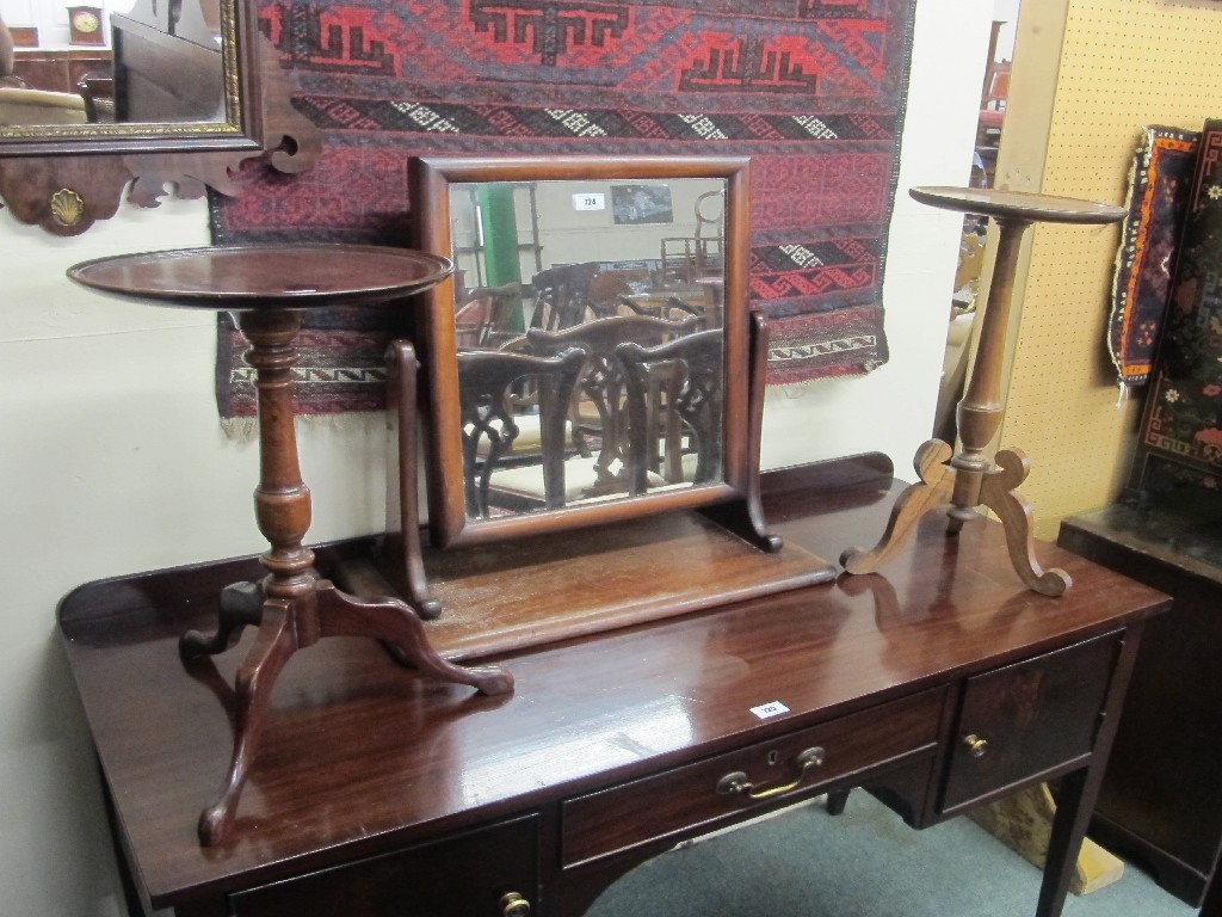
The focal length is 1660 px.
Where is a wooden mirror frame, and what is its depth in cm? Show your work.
Position in the image: (445, 344)
Opposite edges: (529, 535), (610, 160)
Apparent size = sqrt((610 - 529)^2 + (535 - 160)^2) = 384 px
Actual size ≈ 38.5 cm
Depth = focal length * actual size / apparent size = 1660 * 38.5 / 384 = 166.4 cm
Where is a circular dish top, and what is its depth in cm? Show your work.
Position in the image: (265, 274)
Opposite edges: (71, 277), (452, 270)
Apparent size = sqrt((452 - 71)^2 + (277 - 270)^2) = 381 px
Actual size ≈ 32.5 cm
Depth = focal length * actual size / apparent size = 1660 * 32.5 / 381 = 141.6 cm
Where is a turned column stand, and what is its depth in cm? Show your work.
Position in the image: (278, 486)
Opposite edges: (224, 832), (264, 246)
Apparent size = sqrt((264 - 224)^2 + (832 - 246)^2) = 587 px
Actual size ≈ 50.4 cm
Depth = focal length * actual size / apparent size = 1660 * 50.4 / 587 = 142.5 cm
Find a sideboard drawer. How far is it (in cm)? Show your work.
Position in the image: (745, 765)
Opposite edges: (565, 838), (938, 714)
Apparent size = sqrt((938 - 565)^2 + (838 - 714)^2) = 393 px
Actual size ≈ 36.8 cm
Depth = focal length * actual size / apparent size = 1660 * 36.8 / 393 = 155.4 cm
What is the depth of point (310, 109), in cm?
160.2
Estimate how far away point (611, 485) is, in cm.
176.2
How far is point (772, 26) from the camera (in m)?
1.819
